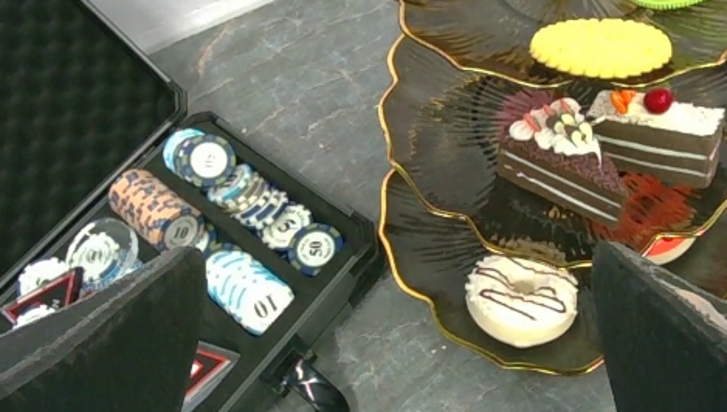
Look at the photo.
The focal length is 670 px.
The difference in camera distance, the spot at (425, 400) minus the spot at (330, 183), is -11 centimetres.
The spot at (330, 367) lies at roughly 47 centimetres from the camera.
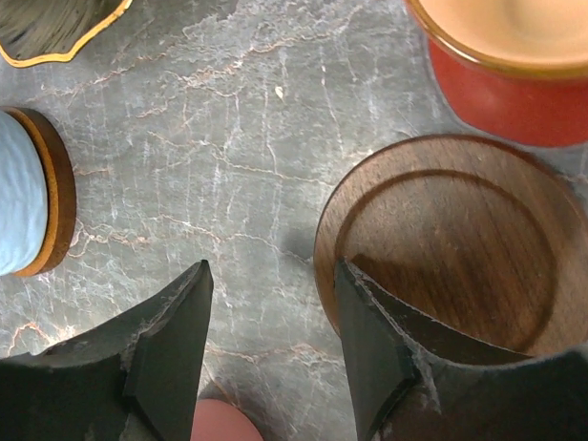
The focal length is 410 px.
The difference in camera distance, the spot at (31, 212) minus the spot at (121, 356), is 16 centimetres.
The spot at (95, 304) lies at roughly 24 centimetres from the camera.
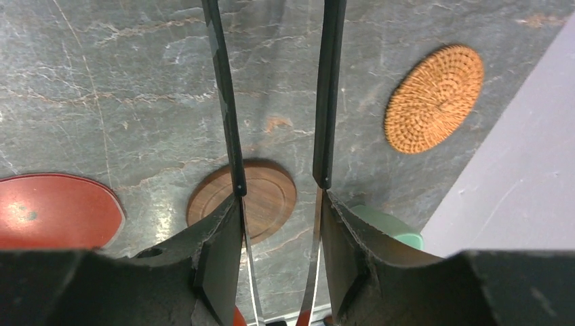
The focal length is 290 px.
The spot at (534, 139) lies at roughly 32 centimetres from the camera.
